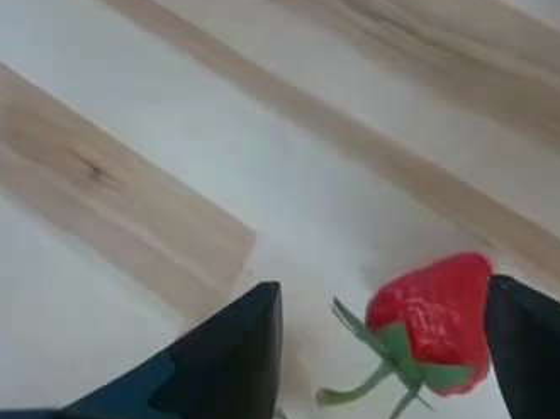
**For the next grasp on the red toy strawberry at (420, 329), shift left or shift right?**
right

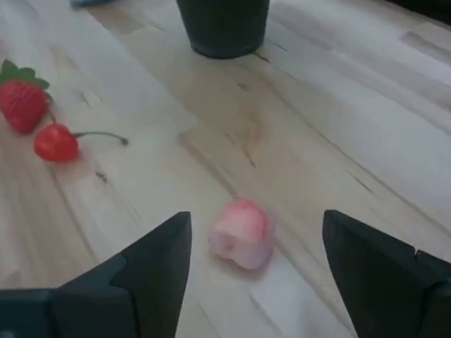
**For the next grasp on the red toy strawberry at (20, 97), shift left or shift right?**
left

